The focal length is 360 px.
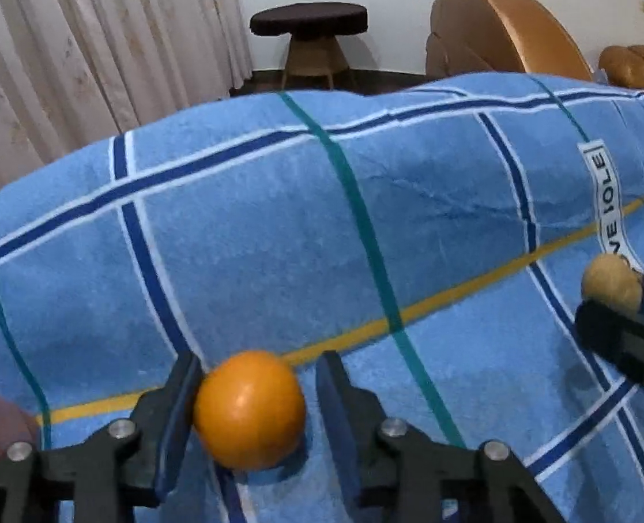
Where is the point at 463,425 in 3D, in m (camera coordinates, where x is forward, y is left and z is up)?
(0.109, -0.053, -0.057)

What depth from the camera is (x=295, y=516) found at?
9.1 cm

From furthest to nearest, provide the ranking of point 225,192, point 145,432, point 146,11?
point 146,11
point 225,192
point 145,432

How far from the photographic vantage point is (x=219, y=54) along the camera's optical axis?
1.671 meters

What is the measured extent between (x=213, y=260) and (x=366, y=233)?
55mm

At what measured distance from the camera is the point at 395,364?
126 millimetres

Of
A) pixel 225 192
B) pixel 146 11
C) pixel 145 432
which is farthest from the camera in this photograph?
pixel 146 11

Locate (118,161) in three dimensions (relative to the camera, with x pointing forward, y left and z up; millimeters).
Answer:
(119, 79, 41)

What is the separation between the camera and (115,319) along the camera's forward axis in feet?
0.371

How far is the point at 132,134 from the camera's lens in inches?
5.04

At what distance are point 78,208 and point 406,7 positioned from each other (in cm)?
231.7

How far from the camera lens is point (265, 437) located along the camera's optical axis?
0.089 meters

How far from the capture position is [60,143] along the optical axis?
840 millimetres

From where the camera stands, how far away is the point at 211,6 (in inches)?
57.87

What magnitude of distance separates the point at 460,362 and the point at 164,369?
0.113m

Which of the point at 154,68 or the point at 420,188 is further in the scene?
the point at 154,68

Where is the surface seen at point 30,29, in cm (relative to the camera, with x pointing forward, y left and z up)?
(60.2, 81.2, 72.1)

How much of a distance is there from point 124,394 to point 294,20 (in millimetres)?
1735

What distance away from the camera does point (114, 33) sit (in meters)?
0.912

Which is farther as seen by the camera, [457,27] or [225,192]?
[457,27]

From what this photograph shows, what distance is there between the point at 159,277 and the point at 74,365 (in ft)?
0.183
